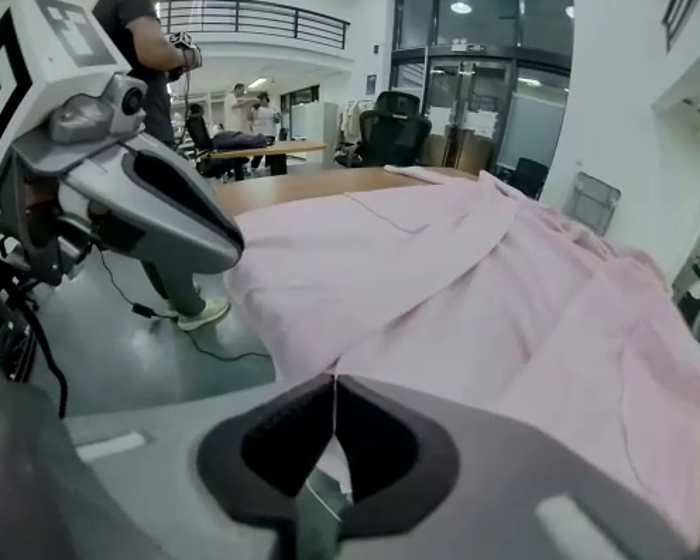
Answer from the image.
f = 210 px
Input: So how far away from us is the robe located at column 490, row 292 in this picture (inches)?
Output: ~7.6 inches
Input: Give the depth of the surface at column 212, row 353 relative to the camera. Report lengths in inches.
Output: ~35.5 inches
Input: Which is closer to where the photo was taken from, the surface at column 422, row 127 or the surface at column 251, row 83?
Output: the surface at column 422, row 127
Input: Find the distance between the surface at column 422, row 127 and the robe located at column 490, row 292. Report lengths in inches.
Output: ~61.1 inches
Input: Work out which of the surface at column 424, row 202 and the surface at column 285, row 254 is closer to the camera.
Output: the surface at column 285, row 254
